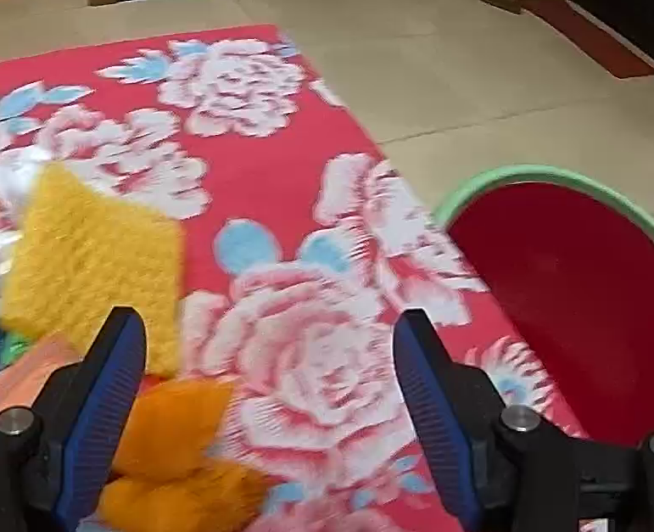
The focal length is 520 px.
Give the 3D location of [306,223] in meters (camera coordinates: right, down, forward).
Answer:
(-0.011, -0.024, 0.292)

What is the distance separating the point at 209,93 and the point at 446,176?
948 millimetres

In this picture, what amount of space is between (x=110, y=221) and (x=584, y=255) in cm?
38.3

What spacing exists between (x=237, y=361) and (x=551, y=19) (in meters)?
2.482

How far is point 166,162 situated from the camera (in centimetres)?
30.3

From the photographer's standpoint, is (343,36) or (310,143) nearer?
(310,143)

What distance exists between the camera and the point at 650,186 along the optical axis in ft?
4.482

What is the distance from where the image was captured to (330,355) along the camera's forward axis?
24.2cm

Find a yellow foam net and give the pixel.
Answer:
[92, 260]

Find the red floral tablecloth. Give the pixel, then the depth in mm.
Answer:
(325, 132), 348 mm

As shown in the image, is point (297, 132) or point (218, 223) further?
point (297, 132)

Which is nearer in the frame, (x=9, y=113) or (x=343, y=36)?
(x=9, y=113)

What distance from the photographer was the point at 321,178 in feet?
1.041

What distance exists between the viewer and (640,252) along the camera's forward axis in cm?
38.2

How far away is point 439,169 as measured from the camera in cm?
123.4

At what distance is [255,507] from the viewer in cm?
18.6

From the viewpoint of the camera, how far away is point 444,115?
1388 mm

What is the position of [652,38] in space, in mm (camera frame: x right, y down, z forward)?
(1679, -1047, 2066)
